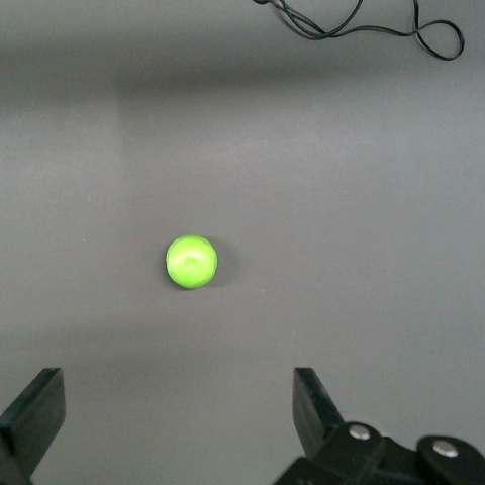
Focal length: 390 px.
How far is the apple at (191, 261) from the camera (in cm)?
55.9
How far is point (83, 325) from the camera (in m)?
0.637
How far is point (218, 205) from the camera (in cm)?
61.3
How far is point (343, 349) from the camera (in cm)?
63.3
